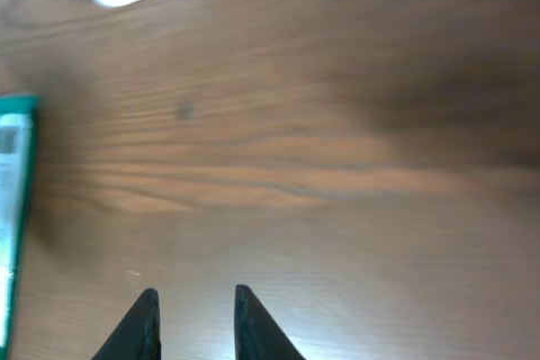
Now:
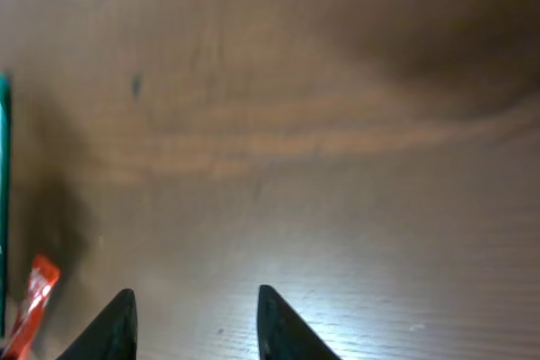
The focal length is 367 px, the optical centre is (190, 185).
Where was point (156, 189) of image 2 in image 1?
[202, 221]
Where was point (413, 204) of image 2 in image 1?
[490, 248]
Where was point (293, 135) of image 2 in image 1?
[356, 172]
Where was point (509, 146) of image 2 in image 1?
out of view
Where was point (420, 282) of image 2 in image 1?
[502, 331]
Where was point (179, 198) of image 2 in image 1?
[227, 232]
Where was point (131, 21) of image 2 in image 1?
[180, 51]
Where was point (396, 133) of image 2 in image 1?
[469, 175]
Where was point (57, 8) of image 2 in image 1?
[98, 33]
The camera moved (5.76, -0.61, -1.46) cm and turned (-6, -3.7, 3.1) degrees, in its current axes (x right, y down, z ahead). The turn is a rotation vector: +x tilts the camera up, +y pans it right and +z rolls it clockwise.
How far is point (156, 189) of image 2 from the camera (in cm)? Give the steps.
Match in image 1: (202, 221)
Lens distortion: small
Without the rotation = (202, 221) rotated by (6, 3.7, -3.1) degrees = (227, 181)
Disparity in x = 227 - 156 = 71 px
Pixels from centre = 227 - 190 = 37 px
Depth = (focal length * move right - pixels from centre * move ahead) / disparity = (367 * 5.76 - 37 * (-1.46)) / 71 = (2113.92 - (-54.02)) / 71 = 2167.94 / 71 = 30.5 cm
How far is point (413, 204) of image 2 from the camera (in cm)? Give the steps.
Match in image 1: (490, 248)
Lens distortion: small
Without the rotation = (490, 248) rotated by (6, 3.7, -3.1) degrees = (530, 194)
Disparity in x = 530 - 413 = 117 px
Pixels from centre = 530 - 190 = 340 px
Depth = (focal length * move right - pixels from centre * move ahead) / disparity = (367 * 5.76 - 340 * (-1.46)) / 117 = (2113.92 - (-496.4)) / 117 = 2610.32 / 117 = 22.3 cm
